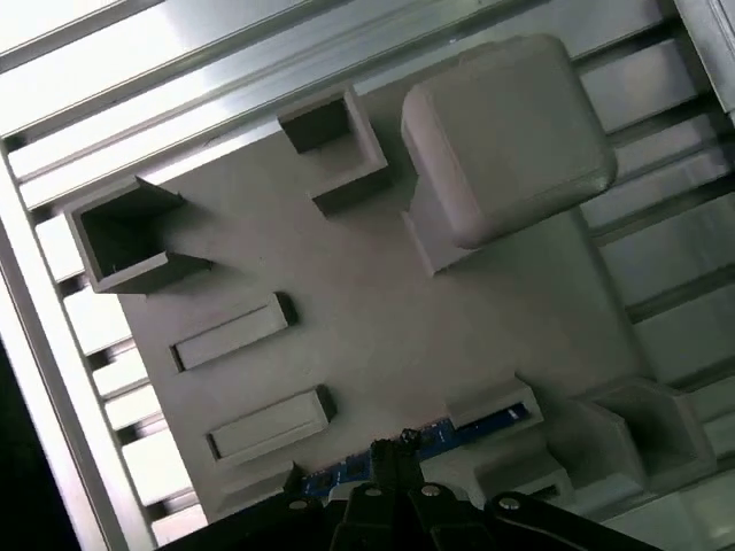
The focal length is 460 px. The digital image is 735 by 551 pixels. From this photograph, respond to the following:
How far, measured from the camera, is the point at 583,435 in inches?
8.15

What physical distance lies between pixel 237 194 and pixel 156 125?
57 mm

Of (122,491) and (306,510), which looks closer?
(306,510)

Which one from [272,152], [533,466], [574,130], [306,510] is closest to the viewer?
[574,130]

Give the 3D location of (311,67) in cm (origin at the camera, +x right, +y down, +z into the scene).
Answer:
(-2.7, -10.6, 22.4)

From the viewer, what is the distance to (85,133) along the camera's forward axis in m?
0.228

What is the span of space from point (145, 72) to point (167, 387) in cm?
15.6

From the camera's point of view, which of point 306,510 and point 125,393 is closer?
point 306,510

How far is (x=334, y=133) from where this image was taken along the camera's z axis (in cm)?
20.9

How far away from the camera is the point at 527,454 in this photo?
20.7 cm

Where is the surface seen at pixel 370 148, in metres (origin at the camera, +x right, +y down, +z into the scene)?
(0.002, -0.052, 0.177)

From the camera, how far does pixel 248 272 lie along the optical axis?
217 millimetres

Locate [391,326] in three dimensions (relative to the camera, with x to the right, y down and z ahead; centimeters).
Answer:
(1.2, 2.1, 21.3)

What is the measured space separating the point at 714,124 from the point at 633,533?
19.6 centimetres

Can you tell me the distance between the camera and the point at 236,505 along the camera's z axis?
0.195 meters

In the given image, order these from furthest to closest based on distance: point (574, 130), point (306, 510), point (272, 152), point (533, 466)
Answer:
point (272, 152) → point (533, 466) → point (306, 510) → point (574, 130)

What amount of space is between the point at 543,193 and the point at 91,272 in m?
0.174

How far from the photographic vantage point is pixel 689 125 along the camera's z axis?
8.44 inches

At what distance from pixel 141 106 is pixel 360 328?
0.157 meters

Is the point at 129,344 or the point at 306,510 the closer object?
the point at 306,510

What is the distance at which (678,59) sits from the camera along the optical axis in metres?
0.215

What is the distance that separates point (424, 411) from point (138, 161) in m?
0.187

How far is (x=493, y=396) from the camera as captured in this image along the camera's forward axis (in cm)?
19.3
